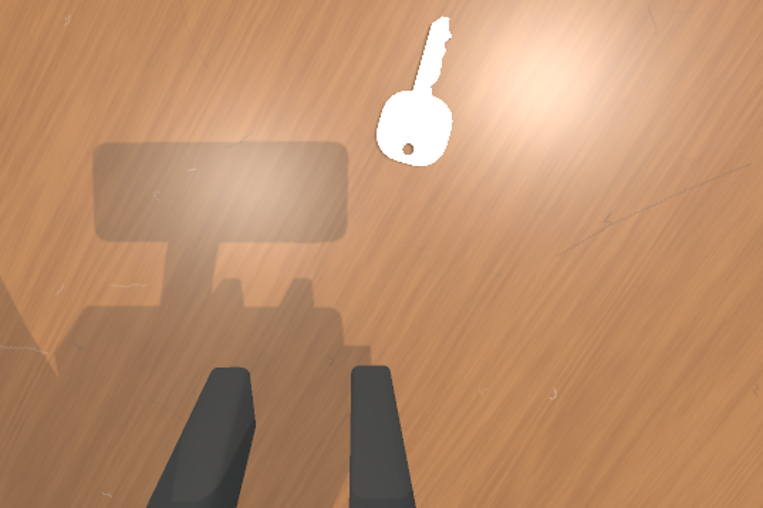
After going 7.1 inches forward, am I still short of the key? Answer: no
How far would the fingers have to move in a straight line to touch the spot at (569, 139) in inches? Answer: It's 4.9 inches.
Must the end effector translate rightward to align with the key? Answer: yes
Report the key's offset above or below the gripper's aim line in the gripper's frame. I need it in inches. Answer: Roughly 1.0 inches up.
